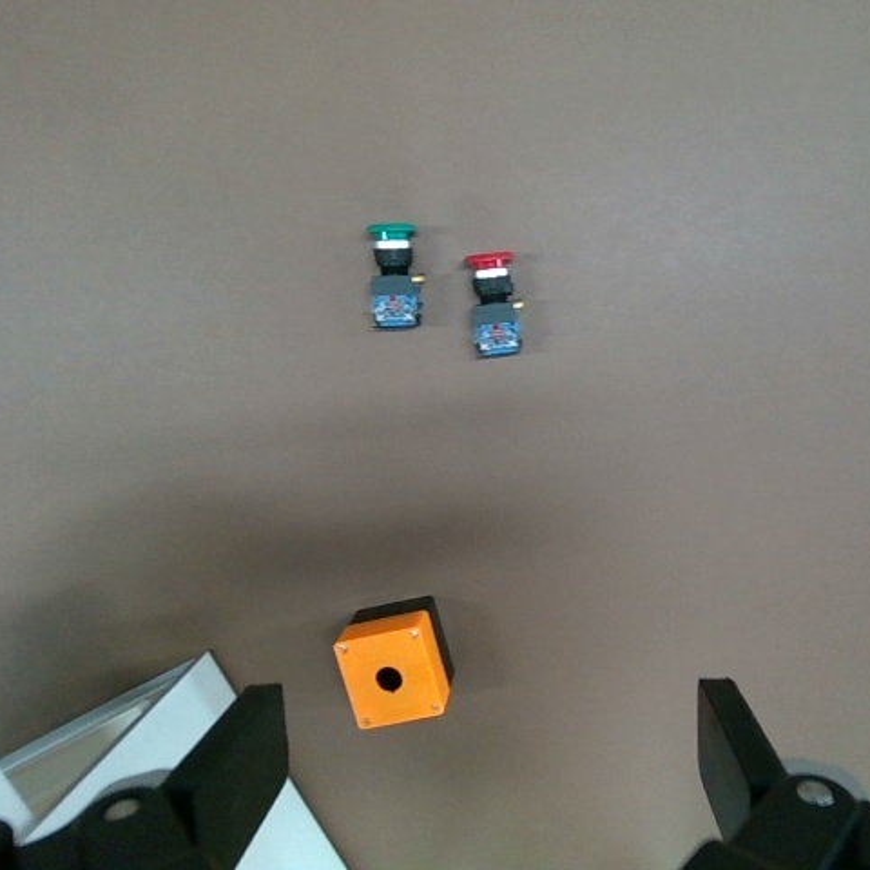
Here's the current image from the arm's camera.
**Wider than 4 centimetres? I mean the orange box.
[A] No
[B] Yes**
B

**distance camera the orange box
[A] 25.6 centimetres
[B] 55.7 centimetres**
B

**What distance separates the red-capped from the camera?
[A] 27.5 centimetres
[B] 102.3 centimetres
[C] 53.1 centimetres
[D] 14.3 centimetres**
C

